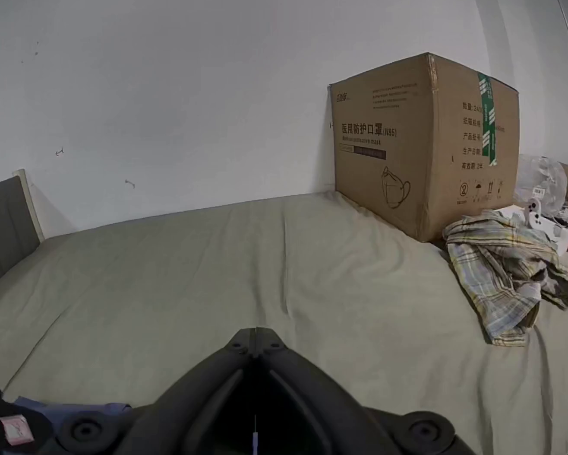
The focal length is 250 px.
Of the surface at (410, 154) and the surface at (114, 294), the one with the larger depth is the surface at (410, 154).
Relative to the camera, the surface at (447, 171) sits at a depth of fifty-five centimetres.
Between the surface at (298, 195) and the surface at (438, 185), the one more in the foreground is the surface at (438, 185).
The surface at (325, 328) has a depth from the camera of thirty-six centimetres.
